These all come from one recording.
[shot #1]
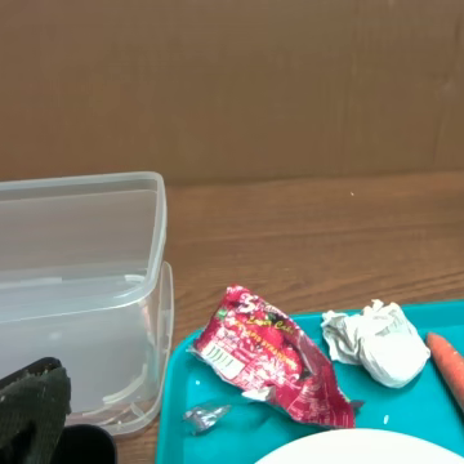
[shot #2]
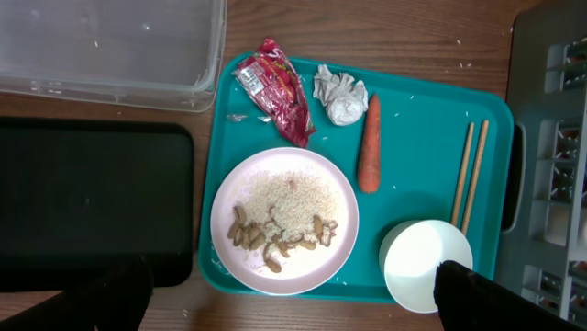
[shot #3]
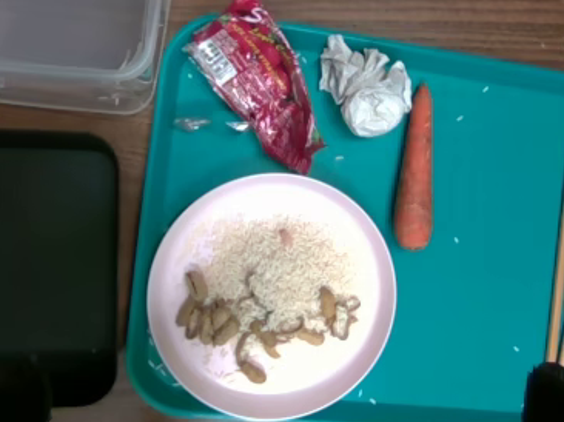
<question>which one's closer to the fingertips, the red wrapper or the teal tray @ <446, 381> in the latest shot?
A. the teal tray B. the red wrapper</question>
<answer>B.</answer>
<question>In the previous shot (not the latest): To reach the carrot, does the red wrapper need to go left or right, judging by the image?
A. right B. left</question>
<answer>A.</answer>
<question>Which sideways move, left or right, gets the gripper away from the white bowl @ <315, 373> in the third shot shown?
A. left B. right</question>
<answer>A.</answer>
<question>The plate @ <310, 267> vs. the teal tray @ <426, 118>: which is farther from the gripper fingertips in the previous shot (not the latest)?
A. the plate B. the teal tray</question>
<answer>B.</answer>
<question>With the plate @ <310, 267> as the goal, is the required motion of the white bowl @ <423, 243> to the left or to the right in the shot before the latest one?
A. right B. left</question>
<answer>B.</answer>
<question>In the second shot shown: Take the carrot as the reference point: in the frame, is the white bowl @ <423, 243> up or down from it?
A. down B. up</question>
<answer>A.</answer>
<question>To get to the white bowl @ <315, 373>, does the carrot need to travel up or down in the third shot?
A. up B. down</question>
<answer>B.</answer>
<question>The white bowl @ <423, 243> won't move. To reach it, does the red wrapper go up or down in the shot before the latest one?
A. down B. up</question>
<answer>A.</answer>
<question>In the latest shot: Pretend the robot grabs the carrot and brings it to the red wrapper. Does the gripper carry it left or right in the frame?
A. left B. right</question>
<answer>A.</answer>
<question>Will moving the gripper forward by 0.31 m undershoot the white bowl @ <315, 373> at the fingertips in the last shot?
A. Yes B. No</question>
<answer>B.</answer>
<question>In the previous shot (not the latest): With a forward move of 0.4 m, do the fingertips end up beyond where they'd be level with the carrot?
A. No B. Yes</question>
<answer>B.</answer>
